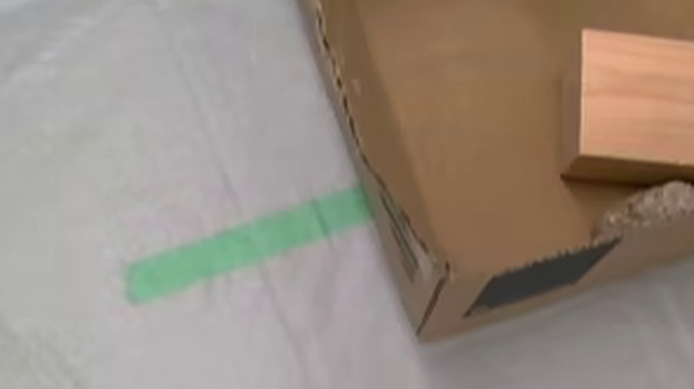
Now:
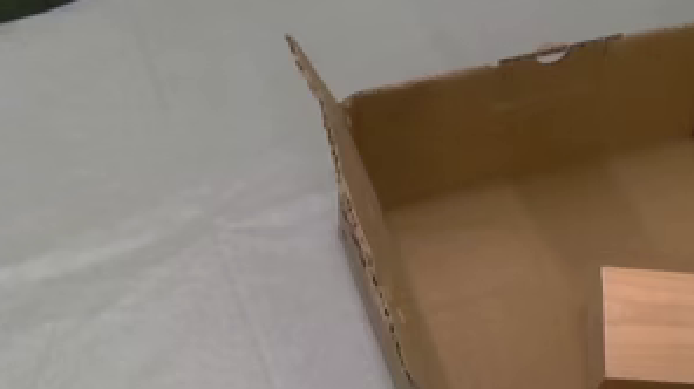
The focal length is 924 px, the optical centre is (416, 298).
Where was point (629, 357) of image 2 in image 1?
[606, 133]
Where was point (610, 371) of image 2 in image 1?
[585, 148]
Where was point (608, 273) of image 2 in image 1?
[589, 37]
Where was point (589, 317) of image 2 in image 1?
[565, 86]
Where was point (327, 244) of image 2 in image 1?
out of view
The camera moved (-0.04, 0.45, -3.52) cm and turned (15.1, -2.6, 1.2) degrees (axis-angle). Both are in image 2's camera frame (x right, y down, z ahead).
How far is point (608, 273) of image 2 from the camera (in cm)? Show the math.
Match in image 1: (589, 37)
Lens distortion: small
With the camera's turn undone = (589, 37) rotated by (-15.1, 2.6, -1.2) degrees = (623, 282)
Parallax in x = 623 - 608 = 15 px
Pixels from centre = 623 - 416 = 207 px
Depth = (focal length * move right - pixels from centre * move ahead) / parallax = (924 * (-0.04) - 207 * (-3.52)) / 15 = (-36.96 - (-728.64)) / 15 = 691.68 / 15 = 46.1 cm
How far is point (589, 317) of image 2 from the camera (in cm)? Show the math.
Match in image 1: (565, 86)
Lens distortion: small
With the camera's turn undone = (565, 86) rotated by (-15.1, 2.6, -1.2) degrees = (602, 329)
Parallax in x = 602 - 589 = 13 px
Pixels from centre = 602 - 416 = 186 px
Depth = (focal length * move right - pixels from centre * move ahead) / parallax = (924 * (-0.04) - 186 * (-3.52)) / 13 = (-36.96 - (-654.72)) / 13 = 617.76 / 13 = 47.5 cm
